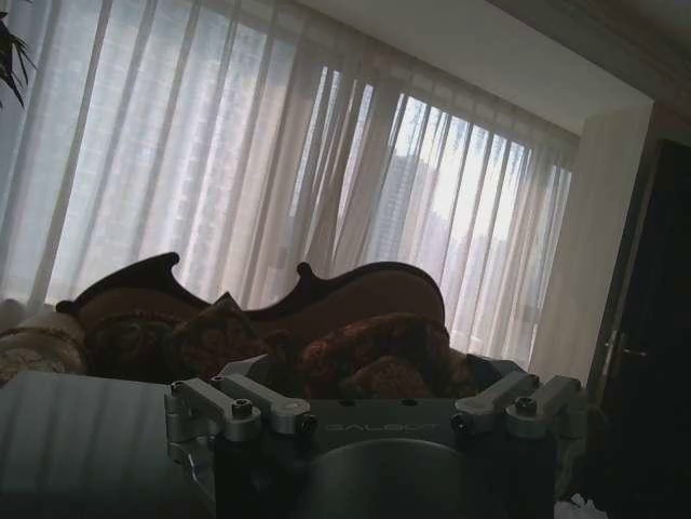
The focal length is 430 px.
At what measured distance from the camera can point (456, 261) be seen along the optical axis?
293.2 cm

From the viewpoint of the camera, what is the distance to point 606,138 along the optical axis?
7.981ft

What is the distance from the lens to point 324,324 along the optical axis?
1.876 metres

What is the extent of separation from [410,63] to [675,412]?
2.465 m

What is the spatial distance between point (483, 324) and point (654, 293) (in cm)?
113.4

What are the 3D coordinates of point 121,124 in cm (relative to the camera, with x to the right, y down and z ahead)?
(-110.8, -68.5, 207.6)

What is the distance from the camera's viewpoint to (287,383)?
1.601 m

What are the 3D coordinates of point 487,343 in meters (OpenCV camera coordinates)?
(1.025, 0.575, 3.108)

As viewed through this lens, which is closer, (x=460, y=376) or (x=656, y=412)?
(x=460, y=376)

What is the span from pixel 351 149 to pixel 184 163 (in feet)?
3.155

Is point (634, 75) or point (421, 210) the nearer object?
point (634, 75)

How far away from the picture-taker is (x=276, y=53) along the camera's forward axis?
2.329 meters

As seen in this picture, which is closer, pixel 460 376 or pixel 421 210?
pixel 460 376

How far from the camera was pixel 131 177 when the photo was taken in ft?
6.936

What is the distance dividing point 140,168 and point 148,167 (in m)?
0.036

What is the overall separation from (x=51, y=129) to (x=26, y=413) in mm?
2052

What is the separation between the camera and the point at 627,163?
2.273 metres

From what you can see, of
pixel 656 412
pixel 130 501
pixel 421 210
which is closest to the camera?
pixel 130 501

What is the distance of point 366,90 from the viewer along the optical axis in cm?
258.3

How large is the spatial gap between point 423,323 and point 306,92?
4.839 ft

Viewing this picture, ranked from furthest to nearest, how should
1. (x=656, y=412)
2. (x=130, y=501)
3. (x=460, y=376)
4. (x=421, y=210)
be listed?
(x=421, y=210), (x=656, y=412), (x=460, y=376), (x=130, y=501)

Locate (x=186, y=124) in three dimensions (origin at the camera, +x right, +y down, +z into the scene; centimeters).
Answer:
(-83.1, -72.0, 218.8)

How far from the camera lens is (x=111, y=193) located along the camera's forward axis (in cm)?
208.7
